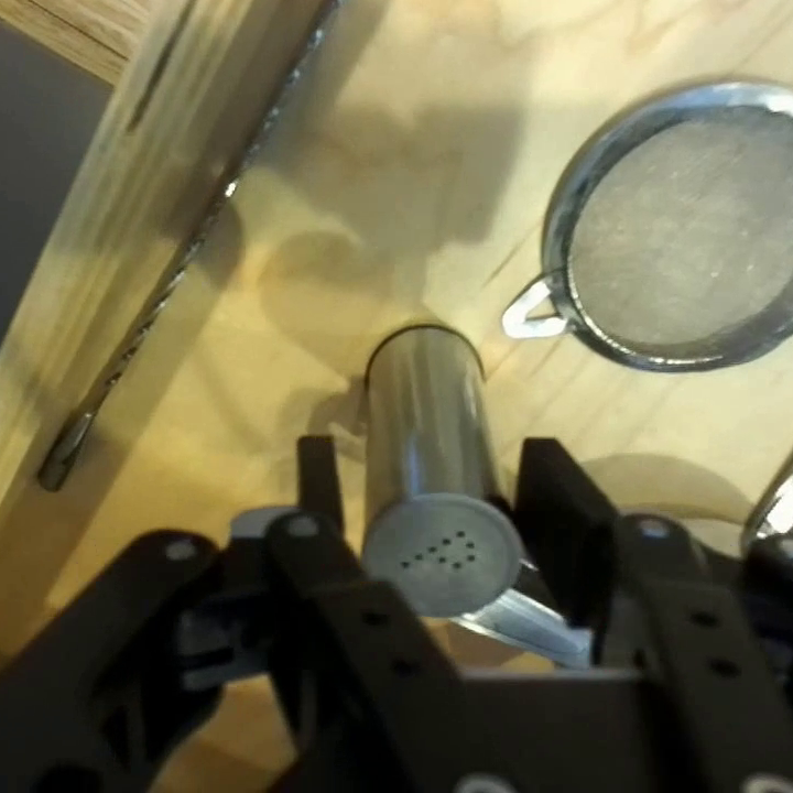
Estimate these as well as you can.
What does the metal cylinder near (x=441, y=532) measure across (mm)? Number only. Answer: 27
